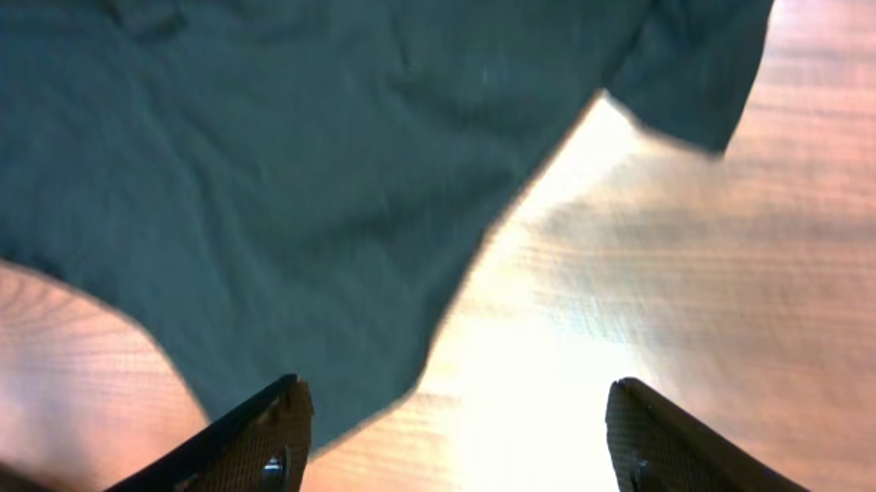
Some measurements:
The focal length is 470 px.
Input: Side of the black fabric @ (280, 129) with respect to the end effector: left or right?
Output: Left for the black fabric @ (280, 129).
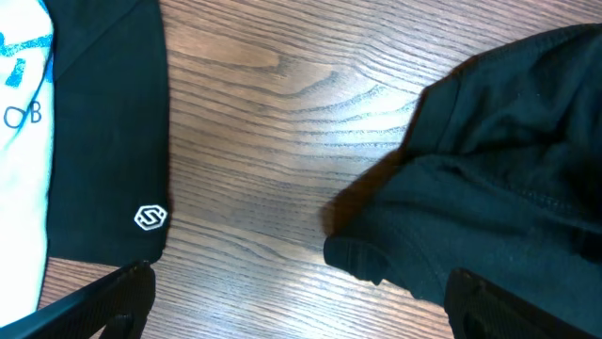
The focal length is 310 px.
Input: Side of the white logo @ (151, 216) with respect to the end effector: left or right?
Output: Left for the white logo @ (151, 216).
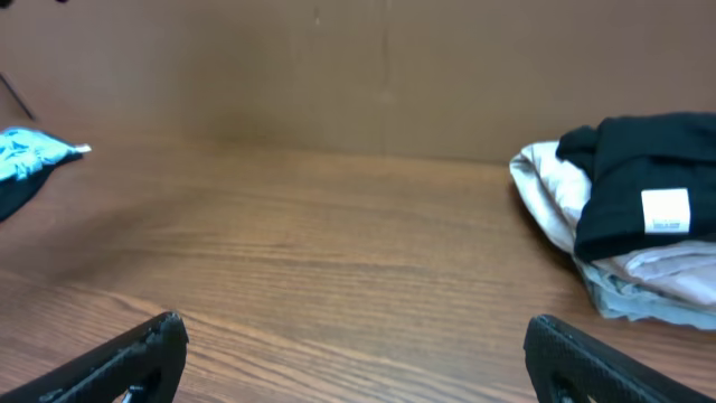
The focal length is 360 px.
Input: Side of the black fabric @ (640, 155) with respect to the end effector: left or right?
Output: Right for the black fabric @ (640, 155).
